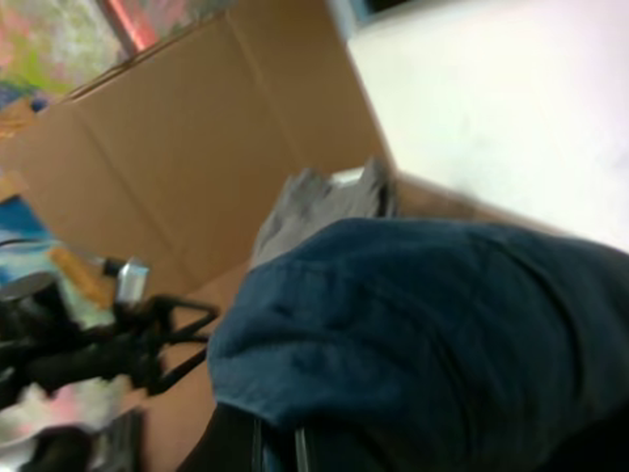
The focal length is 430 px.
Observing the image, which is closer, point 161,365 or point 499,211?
point 161,365

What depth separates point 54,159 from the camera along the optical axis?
90.7 centimetres

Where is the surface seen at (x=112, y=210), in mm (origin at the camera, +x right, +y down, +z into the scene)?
(-486, -61, 979)

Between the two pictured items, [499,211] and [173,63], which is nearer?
[499,211]

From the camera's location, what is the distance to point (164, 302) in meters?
0.51

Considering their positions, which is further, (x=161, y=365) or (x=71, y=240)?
(x=71, y=240)

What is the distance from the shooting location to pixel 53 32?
2.794 ft

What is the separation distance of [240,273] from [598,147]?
2.566 feet

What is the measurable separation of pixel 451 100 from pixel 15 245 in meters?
1.05

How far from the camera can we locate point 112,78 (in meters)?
0.89

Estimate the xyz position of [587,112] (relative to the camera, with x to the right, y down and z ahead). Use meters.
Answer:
(0.317, -0.145, 0.522)

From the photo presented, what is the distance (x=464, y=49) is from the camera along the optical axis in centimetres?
66.4

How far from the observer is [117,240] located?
100.7cm

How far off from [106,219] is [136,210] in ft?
0.24

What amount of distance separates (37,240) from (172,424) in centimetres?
63.7

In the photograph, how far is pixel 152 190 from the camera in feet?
3.26

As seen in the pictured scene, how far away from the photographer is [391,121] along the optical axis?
104.6 cm
